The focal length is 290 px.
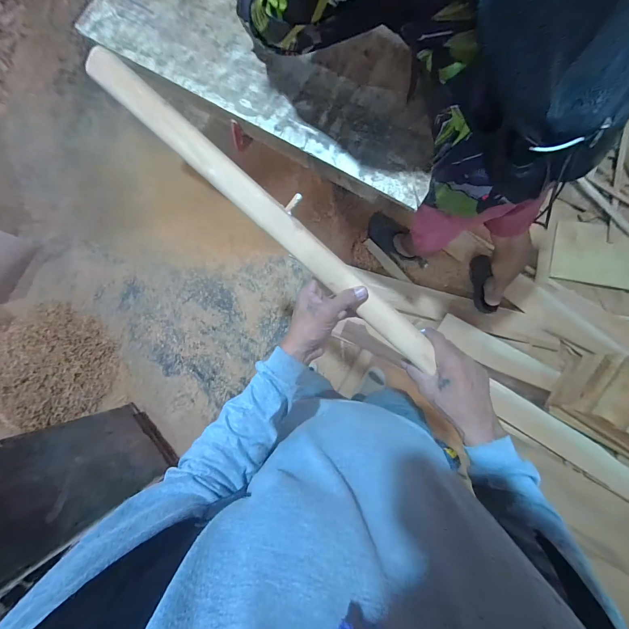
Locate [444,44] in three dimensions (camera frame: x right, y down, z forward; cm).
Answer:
(18.6, -38.6, 41.2)

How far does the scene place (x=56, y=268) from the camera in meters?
1.50

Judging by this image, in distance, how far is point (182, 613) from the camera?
14.3 cm

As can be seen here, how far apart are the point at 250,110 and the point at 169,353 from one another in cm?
114.8

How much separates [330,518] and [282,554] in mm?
42

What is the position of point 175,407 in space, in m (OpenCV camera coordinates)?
(-0.667, 0.445, 1.383)

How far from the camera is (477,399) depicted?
1.225ft

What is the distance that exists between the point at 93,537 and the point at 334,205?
1.27 meters

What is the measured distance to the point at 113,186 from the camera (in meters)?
1.48

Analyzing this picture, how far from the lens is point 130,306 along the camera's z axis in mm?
1472

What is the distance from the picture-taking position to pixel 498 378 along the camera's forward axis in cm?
123.5

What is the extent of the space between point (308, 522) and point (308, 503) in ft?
0.05

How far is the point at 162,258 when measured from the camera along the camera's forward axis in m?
1.45

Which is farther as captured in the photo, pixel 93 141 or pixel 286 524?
pixel 93 141

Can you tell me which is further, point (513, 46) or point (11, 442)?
point (11, 442)

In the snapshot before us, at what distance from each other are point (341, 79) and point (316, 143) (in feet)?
0.56

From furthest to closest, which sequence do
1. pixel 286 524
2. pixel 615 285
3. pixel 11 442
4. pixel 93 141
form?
pixel 93 141
pixel 615 285
pixel 11 442
pixel 286 524

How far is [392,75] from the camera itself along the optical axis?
659mm

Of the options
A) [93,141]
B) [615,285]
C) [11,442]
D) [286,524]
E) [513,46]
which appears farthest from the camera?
[93,141]

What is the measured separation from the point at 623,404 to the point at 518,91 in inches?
42.01

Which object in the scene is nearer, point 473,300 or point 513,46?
point 513,46

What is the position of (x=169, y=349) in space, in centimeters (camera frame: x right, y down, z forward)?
(-71.9, 17.5, 142.4)

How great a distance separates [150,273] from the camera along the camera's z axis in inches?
57.74
